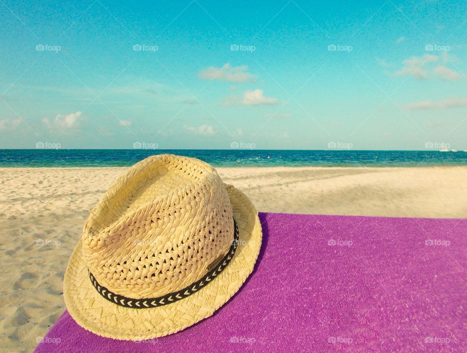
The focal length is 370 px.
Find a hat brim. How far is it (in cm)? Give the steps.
Pixel: (170, 313)
Edges: (78, 323), (260, 247)
Span in the image = √((260 − 78)² + (323 − 247)²) = 197 px
Physical span ≈ 25.3 cm
Depth = focal length × physical span / span in the image = 370 × 25.3 / 197 = 47.5 cm
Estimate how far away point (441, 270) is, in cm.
49.7
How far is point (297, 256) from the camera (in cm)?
51.5
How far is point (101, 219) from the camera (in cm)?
49.0
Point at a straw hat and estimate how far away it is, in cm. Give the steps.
Pixel: (161, 250)
Edges: (76, 321), (235, 189)
Span in the image = √((235 − 76)² + (321 − 189)²) = 207 px
Physical span ≈ 25.7 cm
Depth = focal length × physical span / span in the image = 370 × 25.7 / 207 = 45.9 cm
